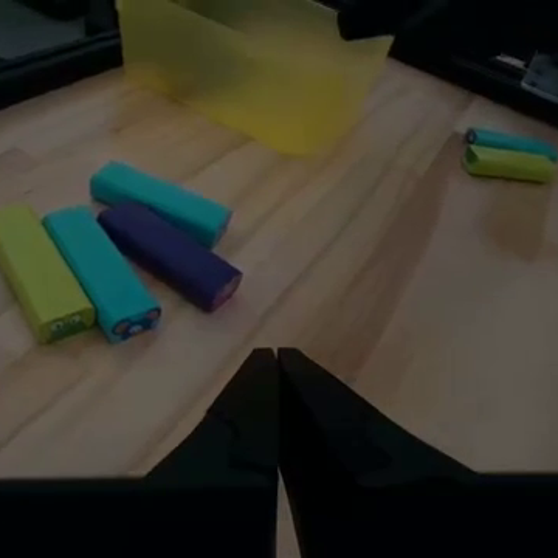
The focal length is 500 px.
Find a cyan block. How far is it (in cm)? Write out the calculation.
Location: (123, 185)
Edges: (94, 175), (226, 230)
Apparent size = sqrt((226 - 94)^2 + (230 - 175)^2) = 143 px
Physical size: about 7.8 cm
Distance from the camera = focal length * physical size / apparent size = 500 * 7.8 / 143 = 27.3 cm
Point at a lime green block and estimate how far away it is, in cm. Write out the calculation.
Location: (53, 301)
Edges: (9, 285), (60, 257)
Apparent size = sqrt((60 - 9)^2 + (285 - 257)^2) = 58 px
Physical size: about 2.4 cm
Distance from the camera = focal length * physical size / apparent size = 500 * 2.4 / 58 = 20.7 cm
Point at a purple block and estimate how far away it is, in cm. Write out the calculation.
Location: (154, 242)
Edges: (107, 211), (230, 297)
Apparent size = sqrt((230 - 107)^2 + (297 - 211)^2) = 150 px
Physical size: about 7.7 cm
Distance from the camera = focal length * physical size / apparent size = 500 * 7.7 / 150 = 25.7 cm
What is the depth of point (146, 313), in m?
0.22
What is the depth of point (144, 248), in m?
0.24
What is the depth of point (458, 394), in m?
0.24
